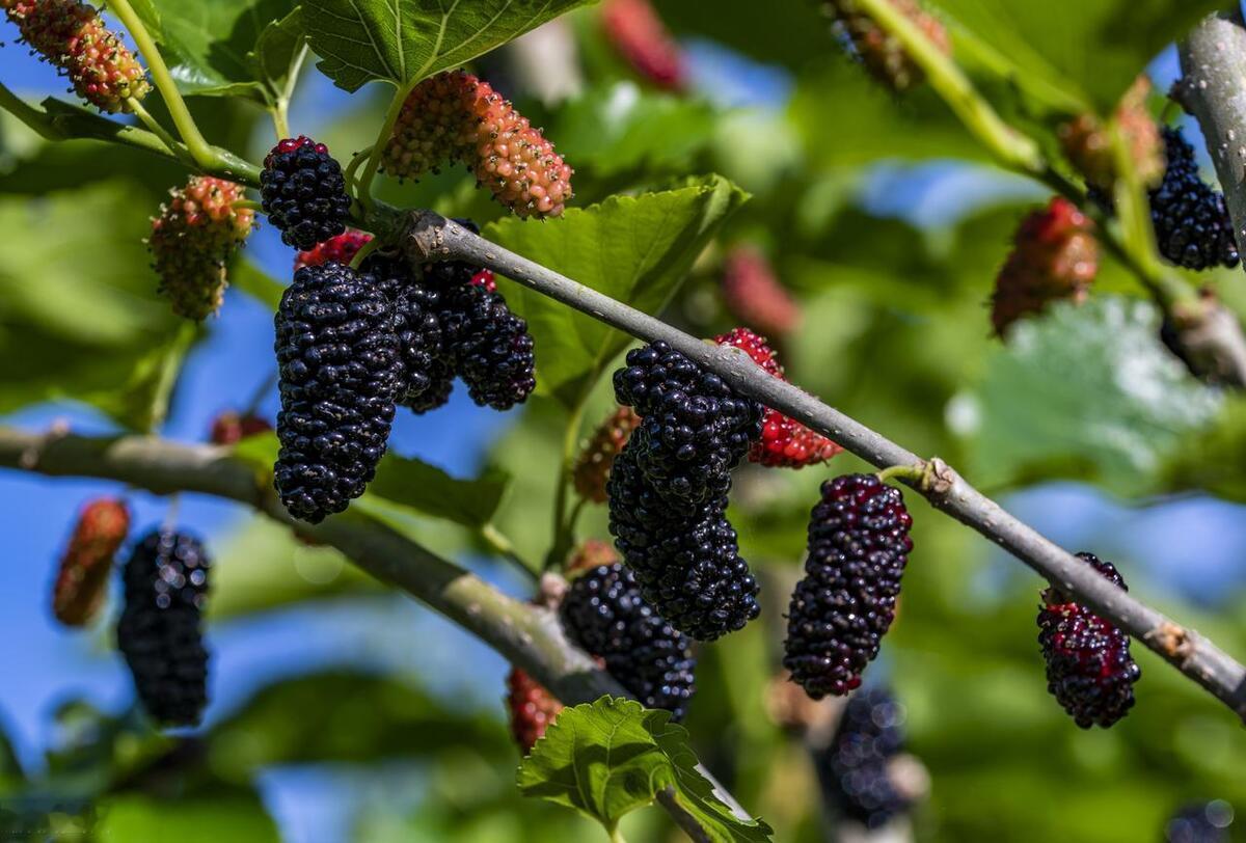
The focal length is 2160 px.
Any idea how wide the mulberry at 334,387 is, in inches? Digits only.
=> 0.5
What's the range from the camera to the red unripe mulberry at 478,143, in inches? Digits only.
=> 9.0
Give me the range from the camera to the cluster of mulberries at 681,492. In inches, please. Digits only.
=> 8.5
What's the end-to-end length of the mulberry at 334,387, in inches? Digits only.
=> 1.0
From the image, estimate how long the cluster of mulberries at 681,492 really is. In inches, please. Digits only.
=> 1.2
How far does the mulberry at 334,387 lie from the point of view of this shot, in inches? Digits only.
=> 8.3
